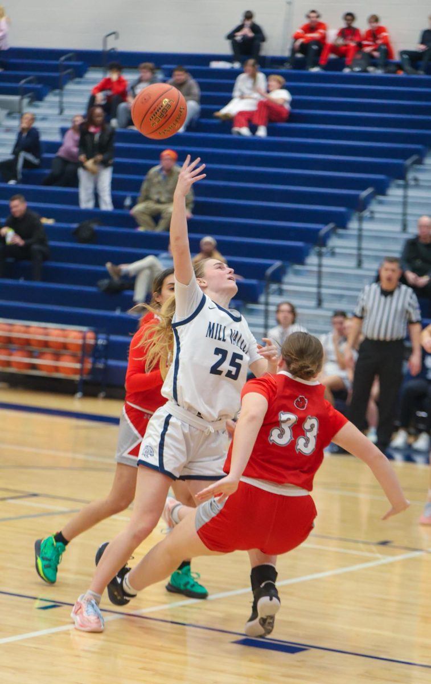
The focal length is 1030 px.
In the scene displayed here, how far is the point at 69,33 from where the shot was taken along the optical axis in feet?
72.1

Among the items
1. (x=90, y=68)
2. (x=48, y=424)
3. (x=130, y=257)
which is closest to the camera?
(x=48, y=424)

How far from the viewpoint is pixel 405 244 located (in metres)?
13.0

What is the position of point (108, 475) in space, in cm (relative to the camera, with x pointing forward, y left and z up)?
(813, 85, -105)

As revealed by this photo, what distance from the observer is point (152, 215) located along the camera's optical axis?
1562cm

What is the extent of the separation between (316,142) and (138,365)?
12.4 m

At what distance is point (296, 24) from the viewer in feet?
63.7

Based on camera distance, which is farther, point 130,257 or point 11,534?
point 130,257

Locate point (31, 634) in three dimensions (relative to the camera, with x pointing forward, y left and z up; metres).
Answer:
(4.02, 0.72, -1.14)

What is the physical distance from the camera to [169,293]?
15.8 ft

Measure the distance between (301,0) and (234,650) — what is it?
56.3 ft

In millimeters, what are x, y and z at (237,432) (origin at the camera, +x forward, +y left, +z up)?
(3803, -80, -336)

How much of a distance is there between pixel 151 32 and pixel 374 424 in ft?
41.3

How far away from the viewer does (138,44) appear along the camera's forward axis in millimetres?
21172

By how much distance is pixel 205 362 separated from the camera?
13.7 ft

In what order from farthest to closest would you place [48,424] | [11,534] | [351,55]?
1. [351,55]
2. [48,424]
3. [11,534]

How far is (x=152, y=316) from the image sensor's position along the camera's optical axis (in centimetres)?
496

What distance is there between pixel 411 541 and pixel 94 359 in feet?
24.8

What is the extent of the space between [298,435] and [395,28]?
625 inches

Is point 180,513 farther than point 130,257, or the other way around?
point 130,257

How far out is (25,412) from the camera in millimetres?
11672

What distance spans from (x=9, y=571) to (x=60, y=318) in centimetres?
974
